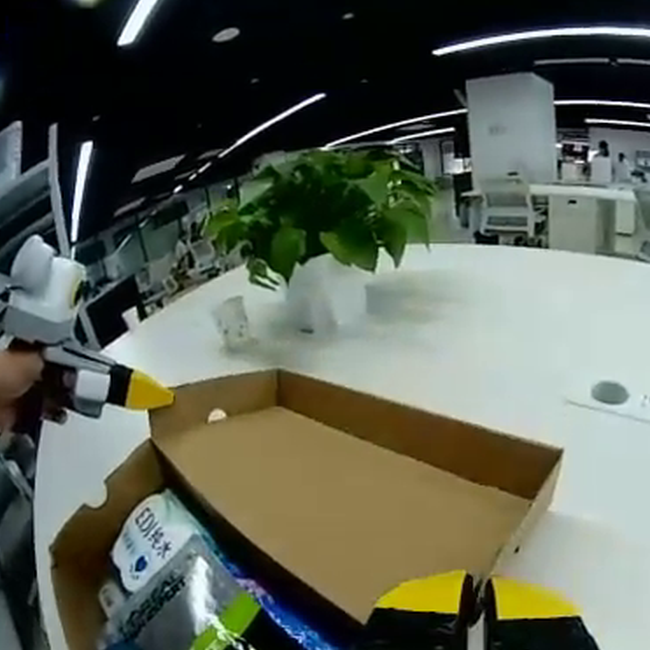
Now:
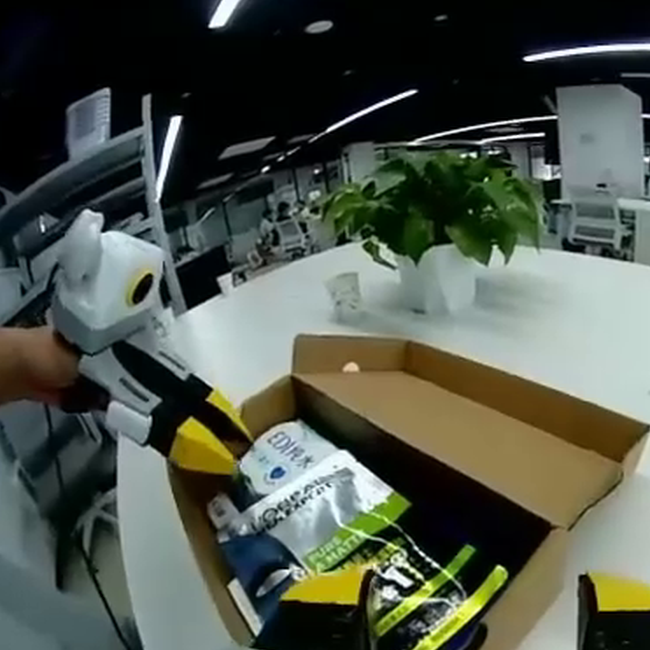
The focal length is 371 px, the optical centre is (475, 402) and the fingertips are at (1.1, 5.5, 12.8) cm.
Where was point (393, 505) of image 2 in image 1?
[243, 609]
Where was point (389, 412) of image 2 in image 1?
[254, 470]
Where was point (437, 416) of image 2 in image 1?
[313, 464]
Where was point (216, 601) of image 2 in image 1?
out of view
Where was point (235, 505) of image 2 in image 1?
[122, 594]
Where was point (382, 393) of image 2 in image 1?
[250, 443]
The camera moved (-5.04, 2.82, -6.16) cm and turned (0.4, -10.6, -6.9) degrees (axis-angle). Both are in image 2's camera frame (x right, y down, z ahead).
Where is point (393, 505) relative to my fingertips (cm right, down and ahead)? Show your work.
Match in image 1: (243, 609)
Lens distortion: too large to triangulate
Estimated depth ≈ 22.1 cm
Right of the camera ≈ -5.2 cm
Down from the camera ≈ 6.5 cm
Offset = (right, down, depth) - fingertips = (-5.2, 6.5, 22.1) - (1.1, 5.5, 12.8) = (-6.3, 1.0, 9.3) cm
Between the fingers? no
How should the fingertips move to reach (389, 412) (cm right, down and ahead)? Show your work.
Match in image 1: (254, 470)
Lens distortion: too large to triangulate
Estimated depth ≈ 28.8 cm
Right of the camera = (x - centre x) · depth / focal length = (389 - 475) · 28.8 / 371 = -6.7 cm
Down from the camera = (y - centre y) · depth / focal length = (412 - 402) · 28.8 / 371 = 0.8 cm
Offset = (right, down, depth) - fingertips = (-6.7, 0.8, 28.8) - (1.1, 5.5, 12.8) = (-7.8, -4.7, 16.0) cm
Between the fingers? no
